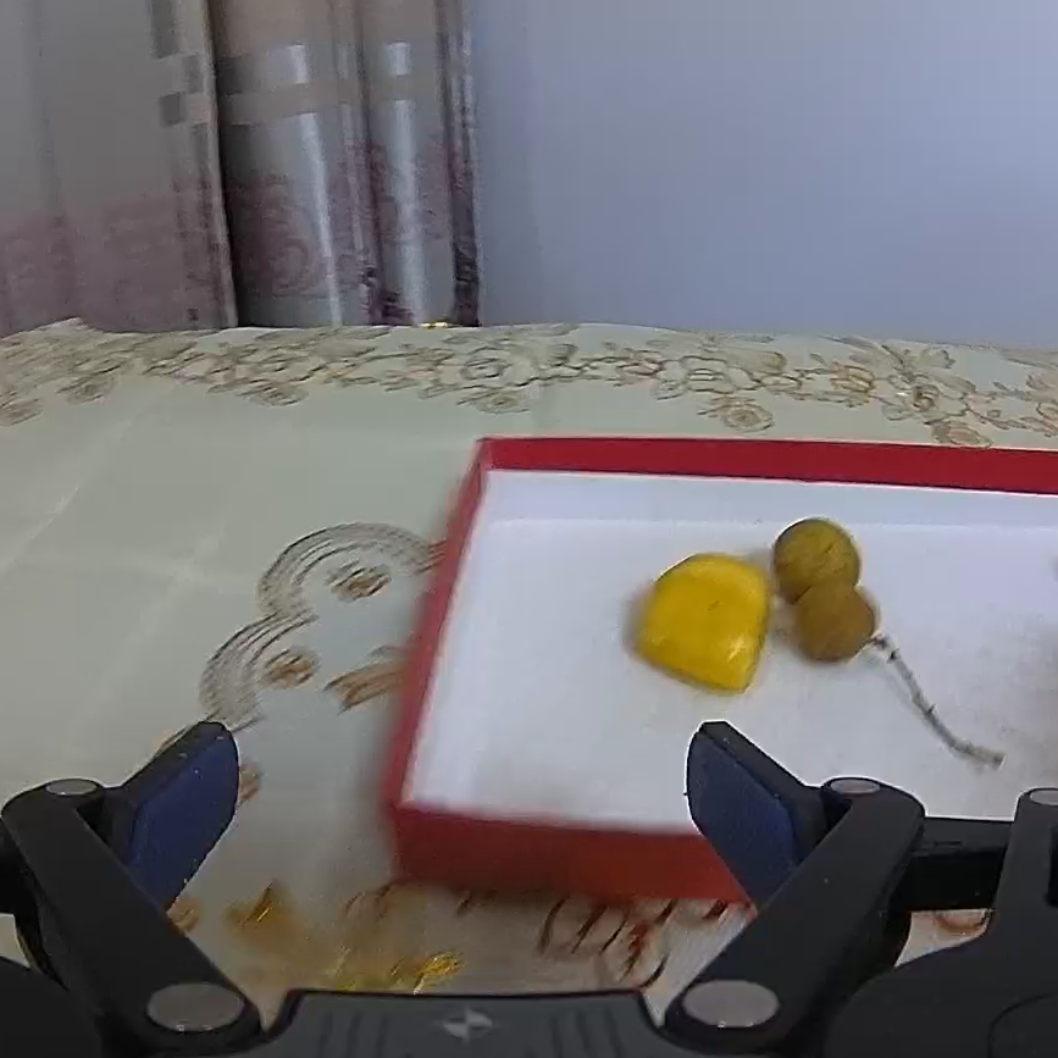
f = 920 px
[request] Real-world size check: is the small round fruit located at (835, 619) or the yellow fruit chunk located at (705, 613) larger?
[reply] The yellow fruit chunk.
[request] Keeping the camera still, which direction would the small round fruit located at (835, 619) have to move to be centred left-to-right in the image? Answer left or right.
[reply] Left.
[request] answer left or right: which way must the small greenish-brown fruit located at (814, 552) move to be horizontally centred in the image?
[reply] Left.
